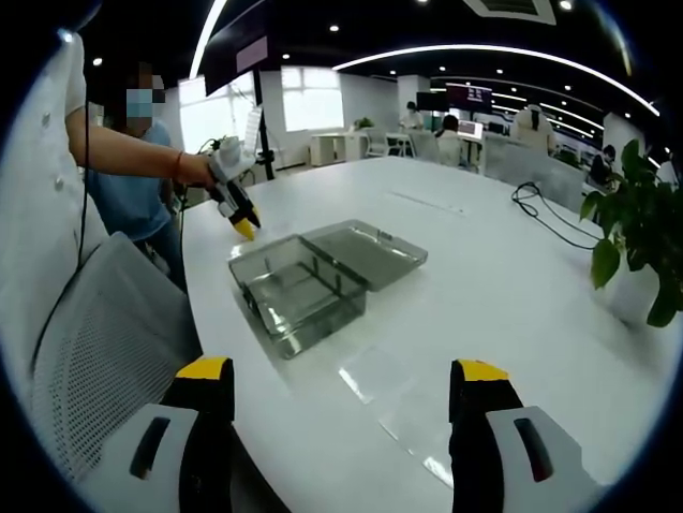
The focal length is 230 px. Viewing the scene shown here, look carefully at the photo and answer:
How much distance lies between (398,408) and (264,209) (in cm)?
56.8

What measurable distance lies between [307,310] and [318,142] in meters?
4.83

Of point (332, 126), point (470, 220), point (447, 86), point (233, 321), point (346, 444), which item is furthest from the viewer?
point (332, 126)

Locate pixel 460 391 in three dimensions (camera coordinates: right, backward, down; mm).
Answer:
(55, -80, 61)

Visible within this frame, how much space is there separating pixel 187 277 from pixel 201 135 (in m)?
4.75

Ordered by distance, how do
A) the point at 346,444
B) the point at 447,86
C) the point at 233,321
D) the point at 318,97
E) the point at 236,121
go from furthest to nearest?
the point at 318,97
the point at 236,121
the point at 447,86
the point at 233,321
the point at 346,444

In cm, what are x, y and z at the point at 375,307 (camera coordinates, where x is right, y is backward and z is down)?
(4.2, -27.0, 6.2)

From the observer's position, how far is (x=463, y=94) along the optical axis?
1886 mm

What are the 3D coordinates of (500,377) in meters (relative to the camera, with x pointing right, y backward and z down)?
(0.077, -0.078, 0.058)

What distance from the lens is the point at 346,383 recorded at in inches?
7.40

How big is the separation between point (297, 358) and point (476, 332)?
203mm

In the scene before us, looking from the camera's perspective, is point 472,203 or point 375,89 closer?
point 472,203

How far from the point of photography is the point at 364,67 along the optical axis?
168.88 inches

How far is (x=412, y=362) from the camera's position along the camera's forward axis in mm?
201

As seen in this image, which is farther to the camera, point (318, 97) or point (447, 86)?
point (318, 97)

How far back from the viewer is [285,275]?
0.33m

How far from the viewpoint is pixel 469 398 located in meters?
0.07

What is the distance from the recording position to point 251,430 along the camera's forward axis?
0.14 m

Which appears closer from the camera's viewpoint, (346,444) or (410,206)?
(346,444)

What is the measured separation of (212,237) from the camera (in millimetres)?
474

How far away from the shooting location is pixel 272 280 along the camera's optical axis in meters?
0.32

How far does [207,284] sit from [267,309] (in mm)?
137

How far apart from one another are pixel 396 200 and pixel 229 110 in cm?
481.8
